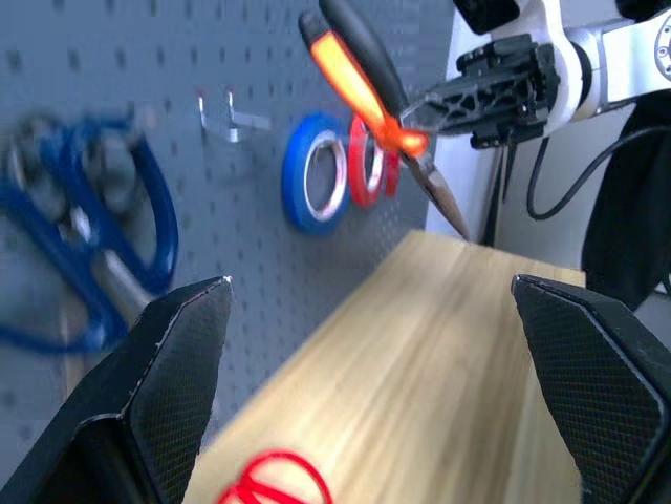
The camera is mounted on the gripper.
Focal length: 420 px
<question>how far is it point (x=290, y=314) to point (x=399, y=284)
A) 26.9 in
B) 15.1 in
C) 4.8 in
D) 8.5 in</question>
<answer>D</answer>
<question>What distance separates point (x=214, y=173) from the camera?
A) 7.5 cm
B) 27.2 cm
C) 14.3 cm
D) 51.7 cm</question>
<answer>B</answer>
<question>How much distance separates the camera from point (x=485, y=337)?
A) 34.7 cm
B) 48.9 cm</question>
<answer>B</answer>
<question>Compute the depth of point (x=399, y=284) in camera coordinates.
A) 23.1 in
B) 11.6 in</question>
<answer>A</answer>
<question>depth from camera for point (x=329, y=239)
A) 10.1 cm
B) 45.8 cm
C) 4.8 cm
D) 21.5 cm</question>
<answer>B</answer>
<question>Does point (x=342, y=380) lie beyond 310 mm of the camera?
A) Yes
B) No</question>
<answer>A</answer>
